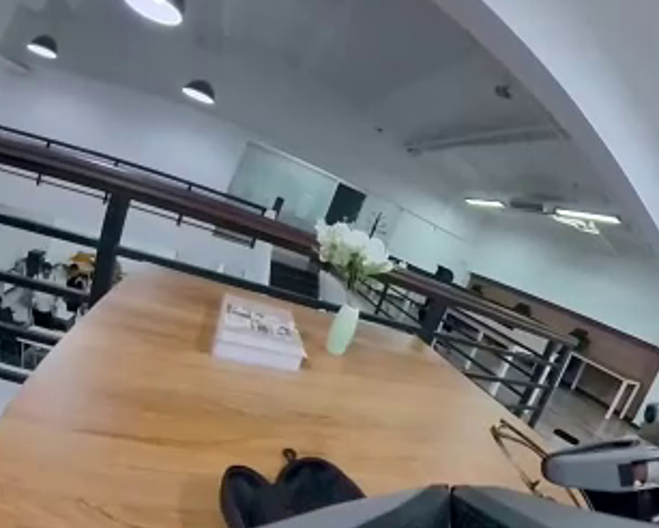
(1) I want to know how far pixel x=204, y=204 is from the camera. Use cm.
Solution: 107
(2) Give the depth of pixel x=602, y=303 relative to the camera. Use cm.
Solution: 397
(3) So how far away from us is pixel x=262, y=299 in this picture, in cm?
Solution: 105
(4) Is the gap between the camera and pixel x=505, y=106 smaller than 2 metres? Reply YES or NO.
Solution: NO.
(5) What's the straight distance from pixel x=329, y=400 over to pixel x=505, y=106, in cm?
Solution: 450
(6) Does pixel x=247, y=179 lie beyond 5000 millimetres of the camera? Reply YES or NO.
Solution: YES.
